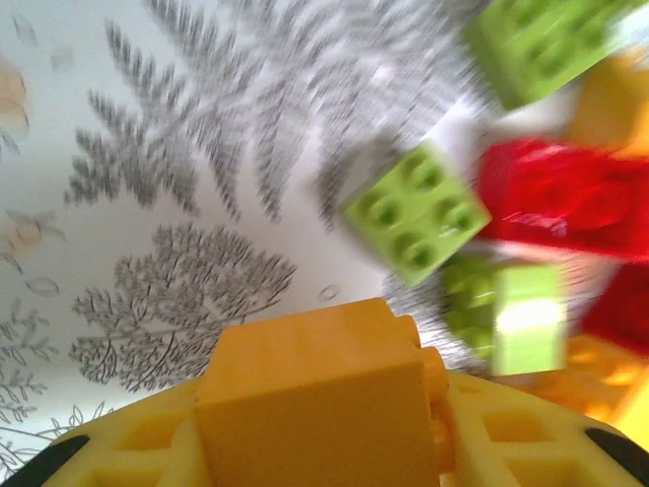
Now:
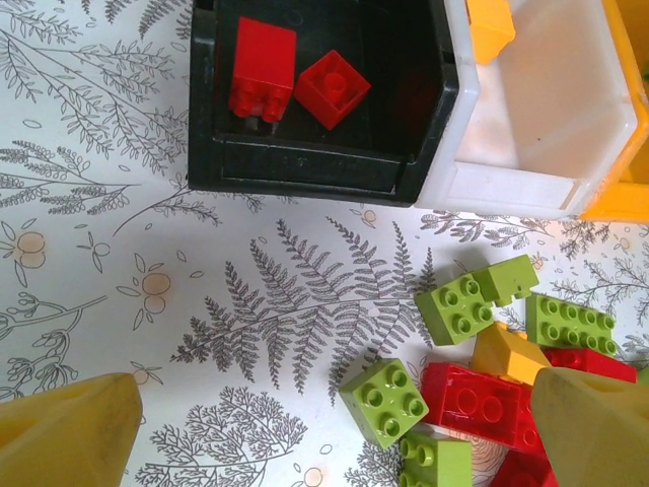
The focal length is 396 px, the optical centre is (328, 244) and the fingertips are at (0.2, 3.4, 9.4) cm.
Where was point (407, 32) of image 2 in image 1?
out of view
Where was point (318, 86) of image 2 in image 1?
out of view
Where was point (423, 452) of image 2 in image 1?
[469, 288]
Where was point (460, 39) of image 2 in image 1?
out of view
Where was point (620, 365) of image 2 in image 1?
out of view
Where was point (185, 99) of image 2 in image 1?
out of view
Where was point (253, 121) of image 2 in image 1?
out of view
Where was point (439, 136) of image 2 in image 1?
out of view
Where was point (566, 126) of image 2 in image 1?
out of view
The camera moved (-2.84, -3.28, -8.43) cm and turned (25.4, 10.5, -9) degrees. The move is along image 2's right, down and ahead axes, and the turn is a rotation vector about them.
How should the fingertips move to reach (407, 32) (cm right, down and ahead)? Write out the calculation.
Match in image 1: out of view, so can't triangulate
Depth: about 21.7 cm
Right of the camera = (x - centre x) * depth / focal length = (407 - 328) * 21.7 / 396 = 4.3 cm
Down from the camera = (y - centre y) * depth / focal length = (32 - 244) * 21.7 / 396 = -11.6 cm
Offset = (right, down, depth) - fingertips = (4.3, -11.6, 21.7) - (0.2, 3.4, 9.4) = (4.1, -15.0, 12.3) cm
Would closing now pinch that exact spot? no
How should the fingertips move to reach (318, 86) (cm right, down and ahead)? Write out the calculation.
Match in image 1: out of view, so can't triangulate
Depth: about 23.0 cm
Right of the camera = (x - centre x) * depth / focal length = (318 - 328) * 23.0 / 396 = -0.6 cm
Down from the camera = (y - centre y) * depth / focal length = (86 - 244) * 23.0 / 396 = -9.2 cm
Offset = (right, down, depth) - fingertips = (-0.6, -9.2, 23.0) - (0.2, 3.4, 9.4) = (-0.8, -12.6, 13.6) cm
Would closing now pinch that exact spot? no
